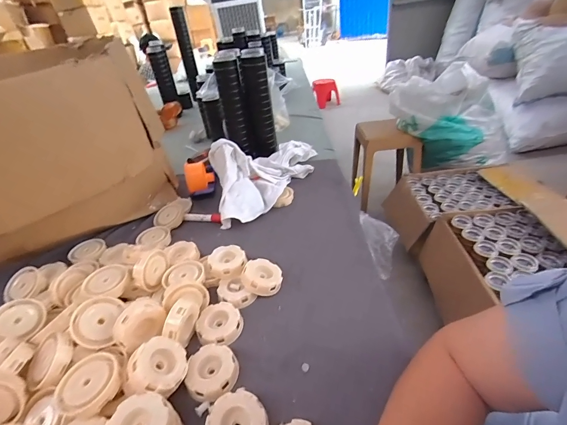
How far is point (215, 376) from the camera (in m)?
0.39
